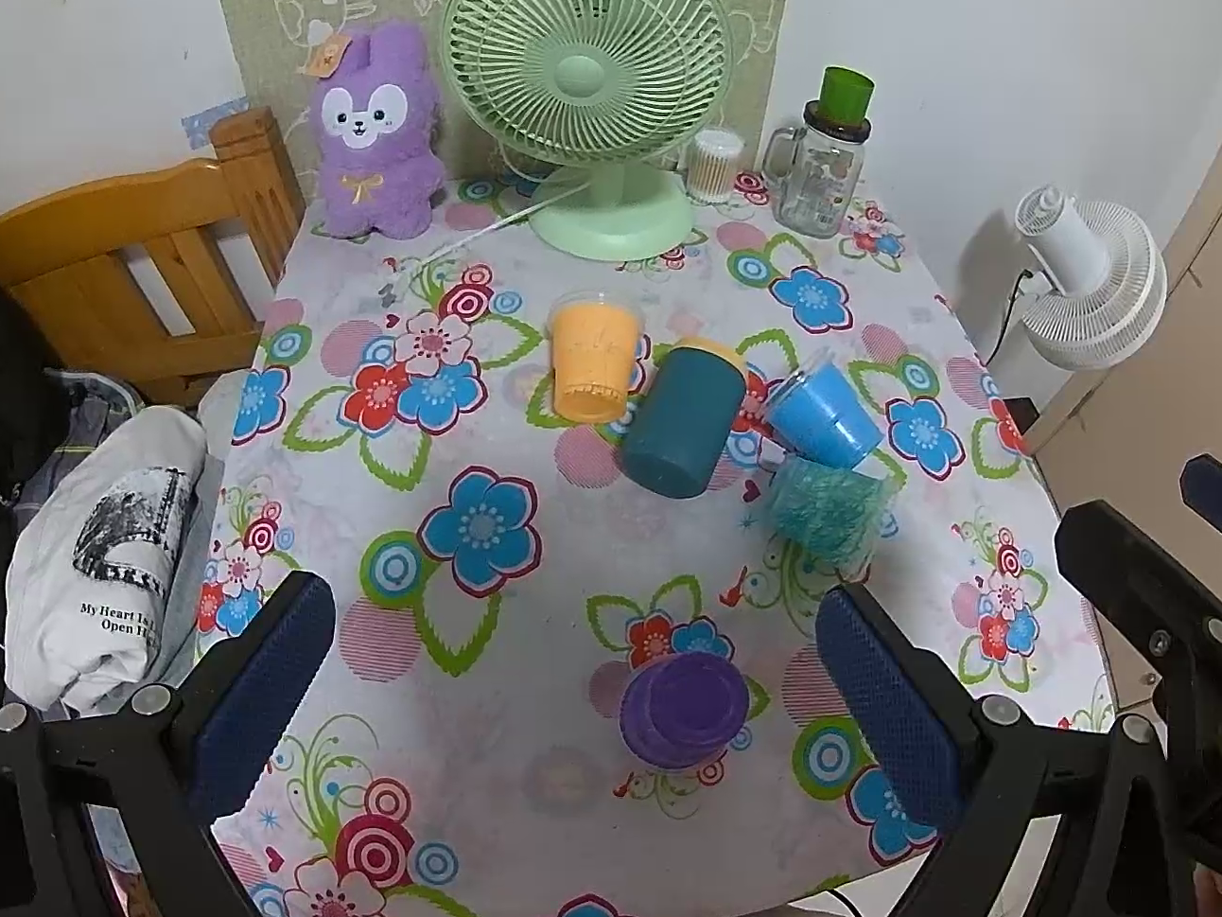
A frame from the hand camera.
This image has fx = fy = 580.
Suppose the green desk fan leans over sideways onto the blue cup near (826, 414). Which side of the green desk fan should be propped, right or left, camera's view? -> right
To shrink the gap between the blue cup near (826, 414) and the green desk fan, which way in the picture should the blue cup near (826, 414) be slid, left or right? -> left
If the purple cup near (684, 707) were picked up and set down right beside the blue cup near (826, 414), would it have moved mostly away from the camera or toward the camera? -> away from the camera
If a scanner bar swept this photo starting at its right side, which would it pass over sooner, the purple plush rabbit or the purple cup near (684, 707)? -> the purple cup
Discarding the one that sits lower in the picture, which of the blue cup near (826, 414) or the purple plush rabbit is kept? -> the purple plush rabbit
Cropping steadily from the right border, which object starts losing pixels first: the dark teal cup near (684, 428) or the purple plush rabbit? -> the dark teal cup
